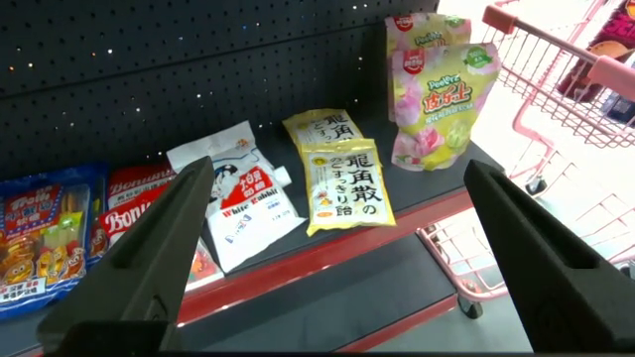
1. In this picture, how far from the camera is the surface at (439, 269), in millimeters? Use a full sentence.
Along the camera's viewing axis, the surface at (439, 269) is 882 mm out.
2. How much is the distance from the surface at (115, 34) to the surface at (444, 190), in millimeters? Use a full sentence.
The vector from the surface at (115, 34) to the surface at (444, 190) has a length of 556 mm.
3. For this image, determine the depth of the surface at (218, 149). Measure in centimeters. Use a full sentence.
The distance from the camera to the surface at (218, 149) is 54.0 cm.
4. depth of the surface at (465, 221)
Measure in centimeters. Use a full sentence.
The camera is separated from the surface at (465, 221) by 113.0 cm.
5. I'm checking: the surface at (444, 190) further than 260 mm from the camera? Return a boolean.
true
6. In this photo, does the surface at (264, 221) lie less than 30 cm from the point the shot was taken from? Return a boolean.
false
